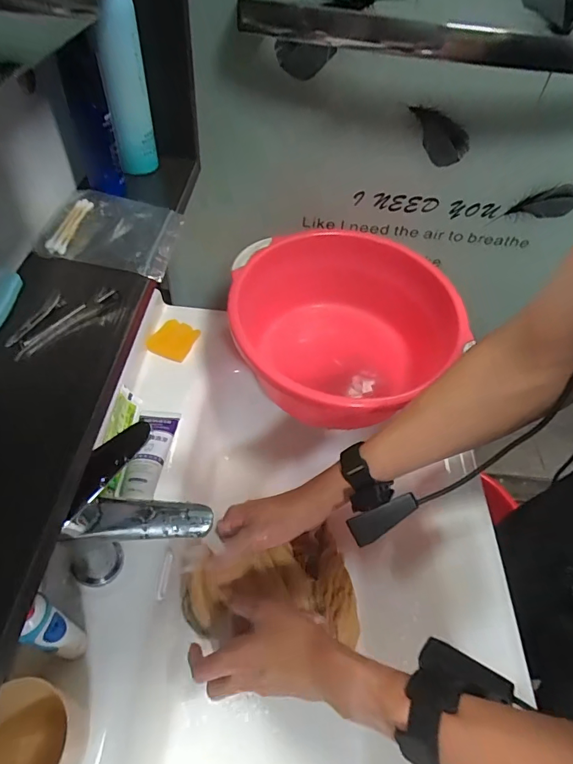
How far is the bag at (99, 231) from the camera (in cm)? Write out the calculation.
Edge pixels: (49, 222), (173, 249)
True size: about 11.2 cm
Size in pixels = sqrt((173 - 49)^2 + (249 - 222)^2) = 127 px
Focal length: about 440 px
Distance from the camera = focal length * true size / size in pixels = 440 * 11.2 / 127 = 38.8 cm
